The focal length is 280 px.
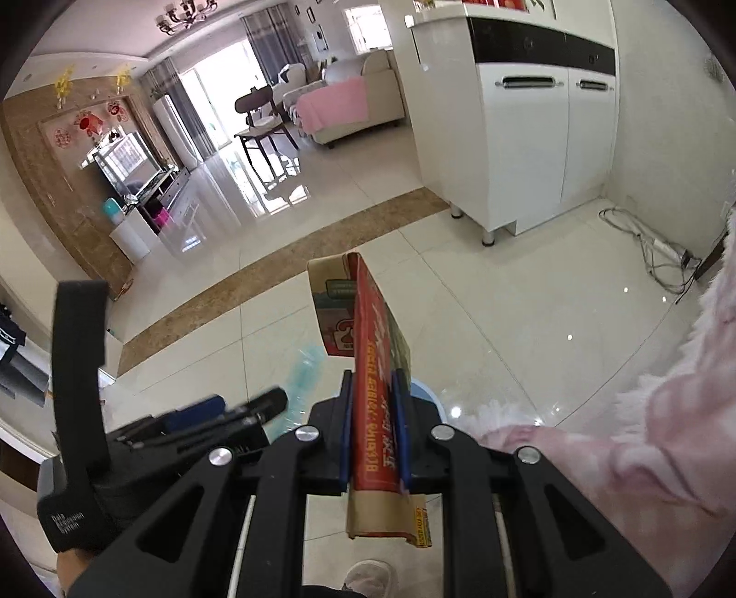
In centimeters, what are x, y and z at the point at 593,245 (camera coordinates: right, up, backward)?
(93.6, 26.2, -90.1)

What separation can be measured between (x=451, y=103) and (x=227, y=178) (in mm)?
2784

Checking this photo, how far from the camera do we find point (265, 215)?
168.0cm

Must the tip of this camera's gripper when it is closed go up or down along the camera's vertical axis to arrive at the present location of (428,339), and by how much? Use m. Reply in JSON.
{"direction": "down", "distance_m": 0.061}

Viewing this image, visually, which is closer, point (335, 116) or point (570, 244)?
point (570, 244)

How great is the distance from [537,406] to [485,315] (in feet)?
1.102

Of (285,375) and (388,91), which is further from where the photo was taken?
(388,91)

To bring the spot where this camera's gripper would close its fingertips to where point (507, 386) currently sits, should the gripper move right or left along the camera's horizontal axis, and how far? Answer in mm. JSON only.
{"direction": "right", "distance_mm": 379}

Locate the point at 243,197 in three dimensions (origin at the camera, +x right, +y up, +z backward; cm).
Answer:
(-105.0, 91.7, -204.9)

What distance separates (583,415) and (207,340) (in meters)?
1.424

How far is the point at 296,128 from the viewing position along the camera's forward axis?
2674 mm

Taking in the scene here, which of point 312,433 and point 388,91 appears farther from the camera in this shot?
point 388,91

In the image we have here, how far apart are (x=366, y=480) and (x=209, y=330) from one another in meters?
1.298

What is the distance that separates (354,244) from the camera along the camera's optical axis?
123.7 cm

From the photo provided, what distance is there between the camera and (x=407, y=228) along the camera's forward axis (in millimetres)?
1216

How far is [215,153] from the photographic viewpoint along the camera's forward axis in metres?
4.140

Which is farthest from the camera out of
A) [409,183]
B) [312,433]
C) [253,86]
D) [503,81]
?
[253,86]

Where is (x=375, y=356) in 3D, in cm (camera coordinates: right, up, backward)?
(0.2, -2.0, -11.8)

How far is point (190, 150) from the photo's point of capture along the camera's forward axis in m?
3.786

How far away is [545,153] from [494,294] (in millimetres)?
565

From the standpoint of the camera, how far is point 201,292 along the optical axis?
1351 millimetres

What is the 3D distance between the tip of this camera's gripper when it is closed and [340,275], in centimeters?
8.4

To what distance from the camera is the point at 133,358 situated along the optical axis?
47.18 inches

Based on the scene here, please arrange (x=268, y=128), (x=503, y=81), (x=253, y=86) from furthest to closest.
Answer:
(x=253, y=86)
(x=268, y=128)
(x=503, y=81)

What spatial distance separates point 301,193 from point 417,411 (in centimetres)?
188.6

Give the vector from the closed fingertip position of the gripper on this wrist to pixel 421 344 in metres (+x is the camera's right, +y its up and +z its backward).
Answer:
(0.155, -0.074, -0.727)

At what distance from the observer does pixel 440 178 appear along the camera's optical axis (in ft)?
3.613
